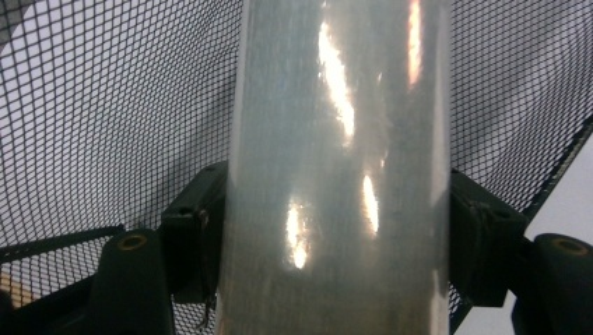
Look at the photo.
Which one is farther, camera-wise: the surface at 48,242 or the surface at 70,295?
surface at 48,242
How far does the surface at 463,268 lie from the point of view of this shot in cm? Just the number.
7.5
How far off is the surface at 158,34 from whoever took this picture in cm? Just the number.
19.7
